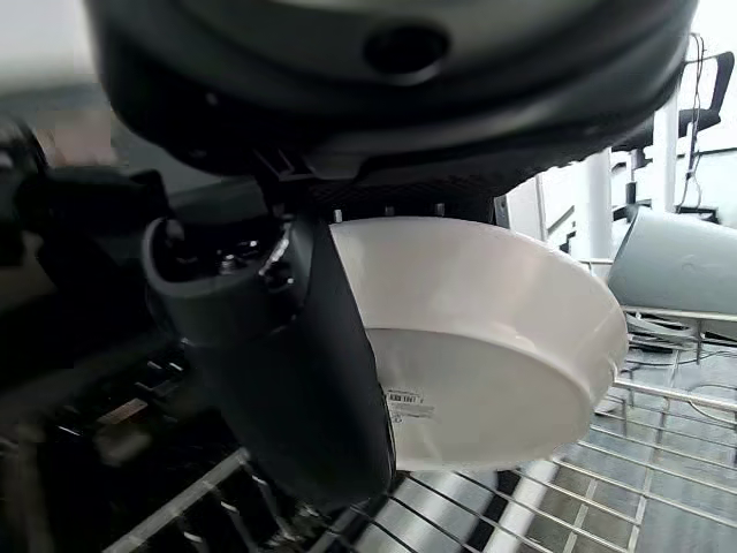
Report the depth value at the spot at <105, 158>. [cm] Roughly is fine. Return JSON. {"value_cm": 13}
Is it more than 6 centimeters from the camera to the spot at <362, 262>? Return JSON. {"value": true}
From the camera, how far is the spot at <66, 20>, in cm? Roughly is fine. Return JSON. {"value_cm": 13}
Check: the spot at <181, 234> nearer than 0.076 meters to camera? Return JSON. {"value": true}
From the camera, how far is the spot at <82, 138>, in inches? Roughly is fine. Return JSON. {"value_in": 5}
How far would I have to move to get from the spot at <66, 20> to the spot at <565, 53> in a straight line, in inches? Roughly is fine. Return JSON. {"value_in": 7}
